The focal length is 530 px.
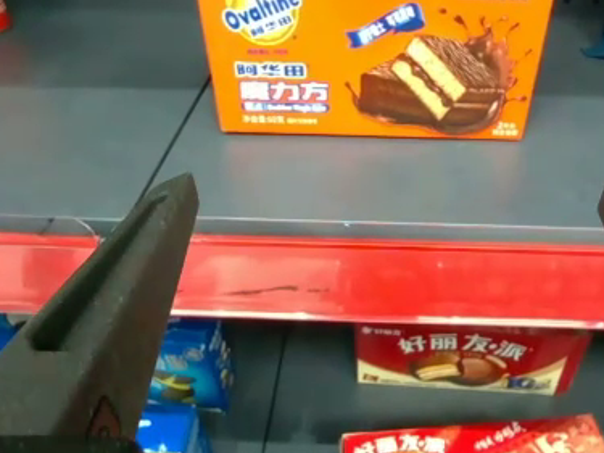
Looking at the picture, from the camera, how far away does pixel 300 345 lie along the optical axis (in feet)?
2.307

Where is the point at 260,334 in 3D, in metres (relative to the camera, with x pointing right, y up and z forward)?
(-0.053, -0.144, 0.719)

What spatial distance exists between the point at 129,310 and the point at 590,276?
0.723 feet

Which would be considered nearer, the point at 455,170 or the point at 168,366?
the point at 455,170

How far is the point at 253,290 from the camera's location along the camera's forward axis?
0.856 ft

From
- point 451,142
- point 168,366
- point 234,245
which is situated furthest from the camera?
point 168,366

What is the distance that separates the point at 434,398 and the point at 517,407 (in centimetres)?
10.0

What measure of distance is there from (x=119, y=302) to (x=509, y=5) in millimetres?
254

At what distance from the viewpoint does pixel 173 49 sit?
0.420 m

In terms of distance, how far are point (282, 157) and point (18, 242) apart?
5.37 inches

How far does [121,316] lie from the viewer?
88mm

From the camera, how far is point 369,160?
291 mm

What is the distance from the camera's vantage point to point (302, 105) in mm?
307

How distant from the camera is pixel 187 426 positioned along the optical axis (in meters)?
0.498

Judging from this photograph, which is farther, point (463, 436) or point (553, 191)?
point (463, 436)

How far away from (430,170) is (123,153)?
173 millimetres

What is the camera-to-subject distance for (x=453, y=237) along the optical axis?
0.246 m

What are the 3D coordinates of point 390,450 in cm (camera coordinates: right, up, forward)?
(8.2, -20.6, 48.2)

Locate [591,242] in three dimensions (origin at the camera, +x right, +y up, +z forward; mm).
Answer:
(138, -8, 235)

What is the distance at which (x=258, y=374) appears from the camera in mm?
681

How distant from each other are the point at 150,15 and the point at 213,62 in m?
0.221

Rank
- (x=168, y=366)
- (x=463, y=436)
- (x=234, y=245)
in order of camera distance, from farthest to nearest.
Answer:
1. (x=168, y=366)
2. (x=463, y=436)
3. (x=234, y=245)
